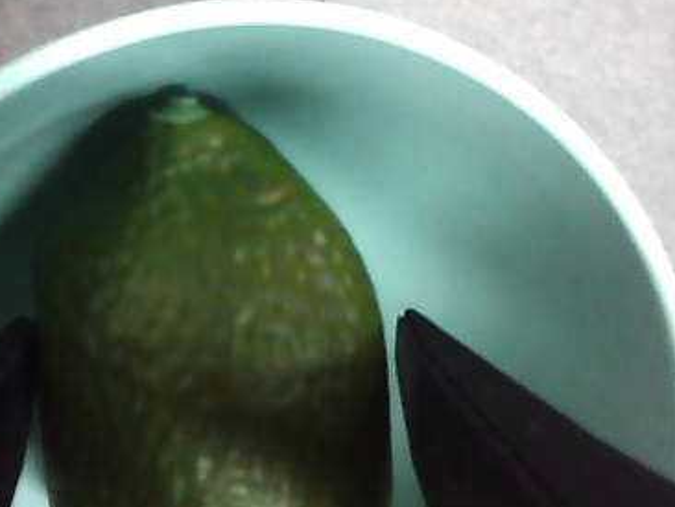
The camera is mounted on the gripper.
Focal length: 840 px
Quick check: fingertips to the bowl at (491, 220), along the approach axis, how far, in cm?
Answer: 1.1
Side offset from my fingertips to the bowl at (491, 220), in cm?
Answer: right 4.1
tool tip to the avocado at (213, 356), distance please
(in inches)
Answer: 1.1
